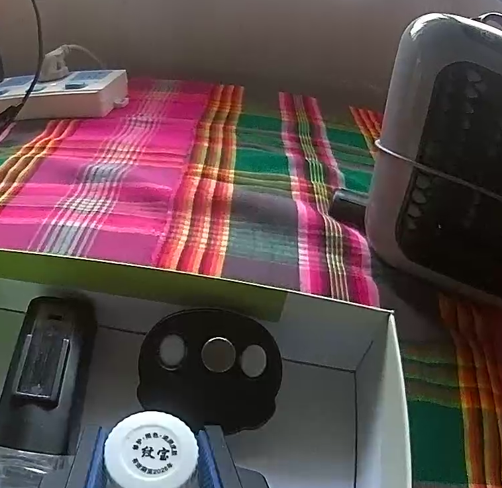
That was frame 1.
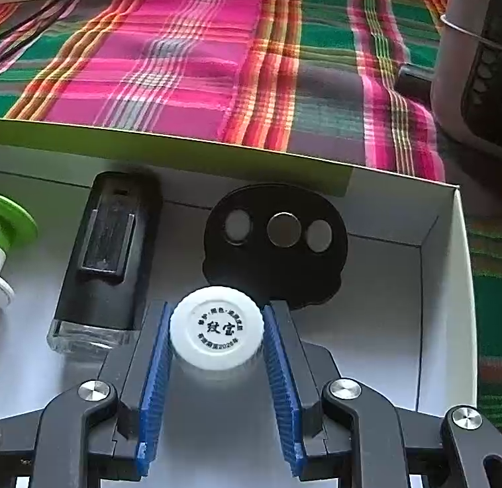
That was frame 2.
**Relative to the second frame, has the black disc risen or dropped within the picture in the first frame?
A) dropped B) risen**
A

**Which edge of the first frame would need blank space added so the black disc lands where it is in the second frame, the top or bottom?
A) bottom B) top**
A

